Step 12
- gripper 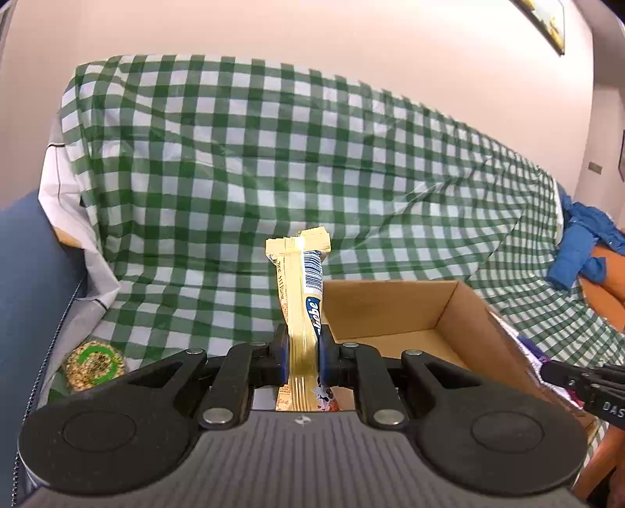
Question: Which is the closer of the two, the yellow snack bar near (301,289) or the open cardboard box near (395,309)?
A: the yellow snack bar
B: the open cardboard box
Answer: A

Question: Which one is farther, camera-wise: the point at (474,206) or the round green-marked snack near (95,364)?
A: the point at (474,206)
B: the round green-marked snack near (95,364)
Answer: A

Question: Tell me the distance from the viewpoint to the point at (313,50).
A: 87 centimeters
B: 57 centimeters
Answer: B

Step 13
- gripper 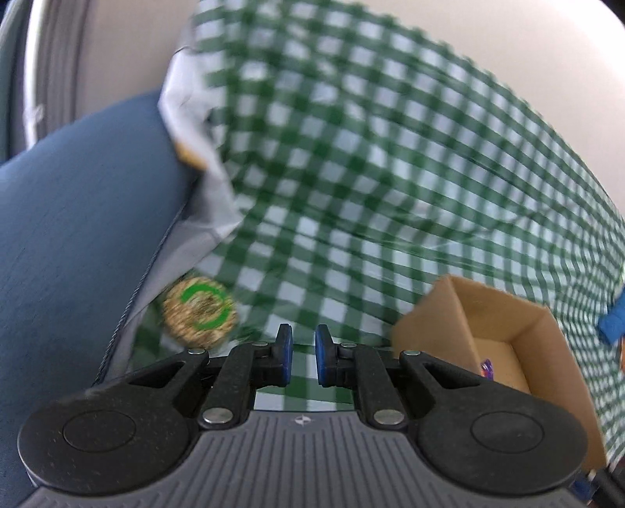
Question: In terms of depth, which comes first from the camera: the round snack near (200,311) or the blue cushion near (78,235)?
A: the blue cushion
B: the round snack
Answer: A

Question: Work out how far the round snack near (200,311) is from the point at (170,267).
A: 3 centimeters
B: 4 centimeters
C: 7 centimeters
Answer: C

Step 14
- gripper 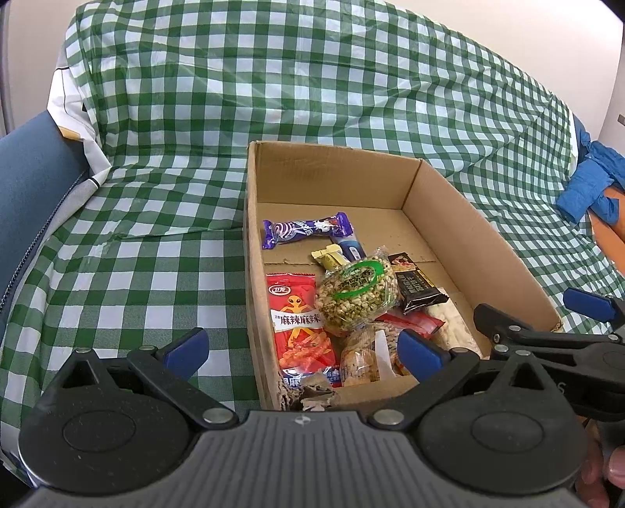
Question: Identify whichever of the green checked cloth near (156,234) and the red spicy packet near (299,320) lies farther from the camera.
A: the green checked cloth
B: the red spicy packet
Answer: A

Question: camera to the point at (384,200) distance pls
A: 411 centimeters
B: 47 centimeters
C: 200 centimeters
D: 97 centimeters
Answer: B

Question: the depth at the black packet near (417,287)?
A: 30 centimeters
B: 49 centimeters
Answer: A

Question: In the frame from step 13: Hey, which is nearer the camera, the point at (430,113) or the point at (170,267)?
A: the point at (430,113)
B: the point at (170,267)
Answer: B

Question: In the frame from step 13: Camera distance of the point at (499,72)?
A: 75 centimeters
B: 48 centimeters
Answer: B

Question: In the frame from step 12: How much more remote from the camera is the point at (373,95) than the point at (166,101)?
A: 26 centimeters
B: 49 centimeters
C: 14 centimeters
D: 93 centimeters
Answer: C

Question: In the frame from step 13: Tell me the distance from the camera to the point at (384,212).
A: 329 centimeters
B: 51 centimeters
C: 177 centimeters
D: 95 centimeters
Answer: B

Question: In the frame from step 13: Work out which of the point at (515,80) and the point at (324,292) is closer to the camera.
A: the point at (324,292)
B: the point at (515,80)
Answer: A

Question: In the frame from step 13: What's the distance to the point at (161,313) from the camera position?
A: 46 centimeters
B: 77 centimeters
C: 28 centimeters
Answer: C

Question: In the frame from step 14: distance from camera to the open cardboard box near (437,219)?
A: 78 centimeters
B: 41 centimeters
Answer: B

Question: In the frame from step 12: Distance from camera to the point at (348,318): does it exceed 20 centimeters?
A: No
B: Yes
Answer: B

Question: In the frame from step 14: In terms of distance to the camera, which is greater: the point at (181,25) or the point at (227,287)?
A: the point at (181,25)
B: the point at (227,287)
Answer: A

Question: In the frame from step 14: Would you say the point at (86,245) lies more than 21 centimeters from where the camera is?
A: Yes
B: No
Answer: A

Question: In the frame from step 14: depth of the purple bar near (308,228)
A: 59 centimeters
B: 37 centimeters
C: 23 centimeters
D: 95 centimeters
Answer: B

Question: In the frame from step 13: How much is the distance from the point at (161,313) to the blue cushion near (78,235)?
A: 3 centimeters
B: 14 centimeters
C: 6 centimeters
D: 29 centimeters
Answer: B

